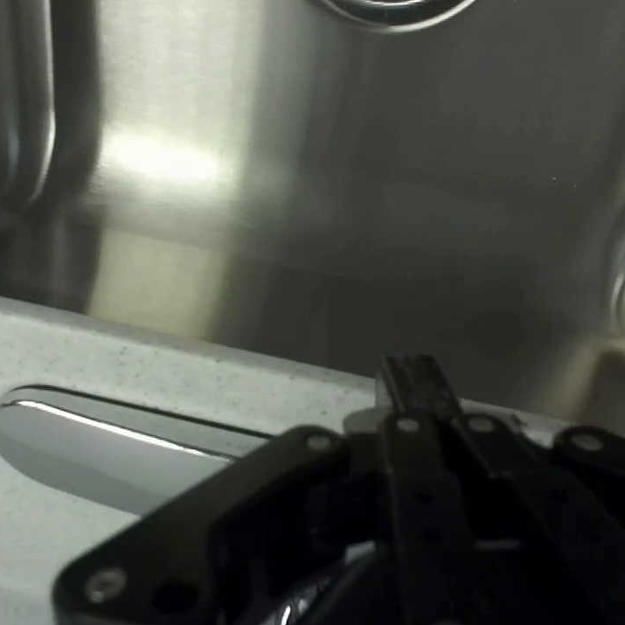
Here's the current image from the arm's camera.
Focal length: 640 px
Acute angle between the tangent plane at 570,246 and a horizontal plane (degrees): 21°
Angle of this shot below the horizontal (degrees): 55°
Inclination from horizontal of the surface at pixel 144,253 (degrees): 89°
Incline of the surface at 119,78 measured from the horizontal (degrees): 8°
